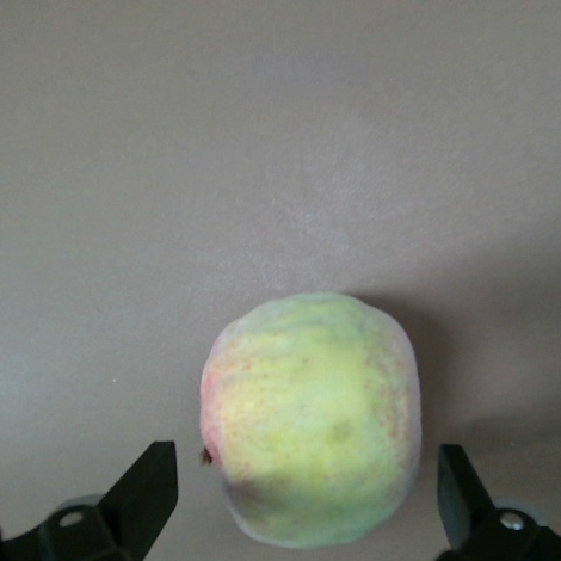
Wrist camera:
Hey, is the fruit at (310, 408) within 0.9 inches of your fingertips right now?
no
